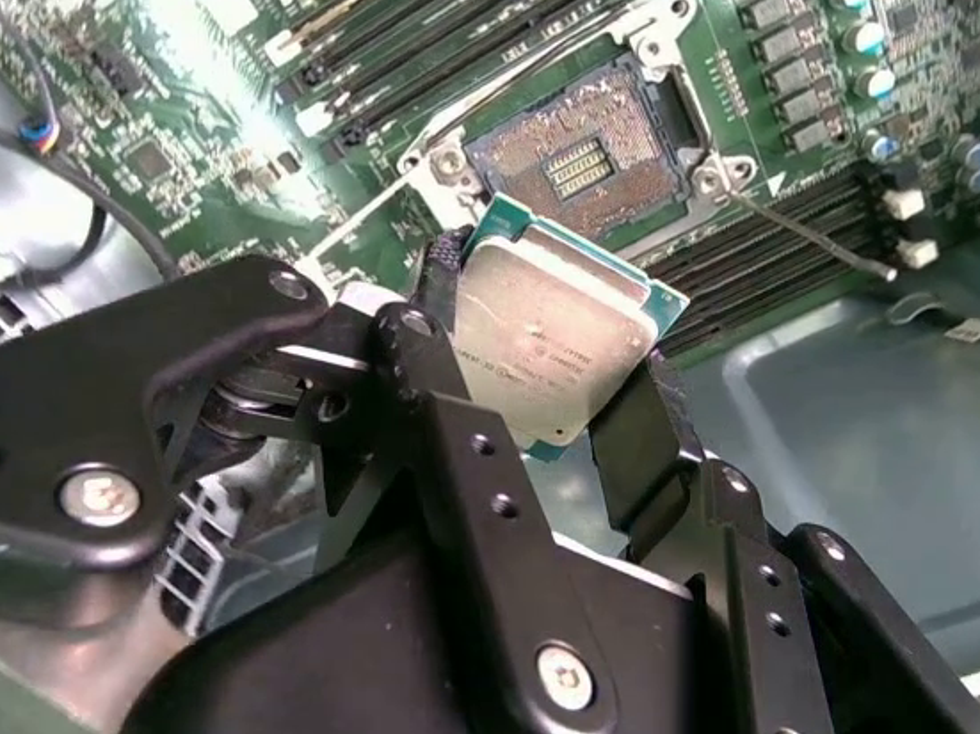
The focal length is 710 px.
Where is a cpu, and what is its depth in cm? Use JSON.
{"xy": [554, 336], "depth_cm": 14.8}
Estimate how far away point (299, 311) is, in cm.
10.3
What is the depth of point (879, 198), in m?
0.23
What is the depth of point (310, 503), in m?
0.33
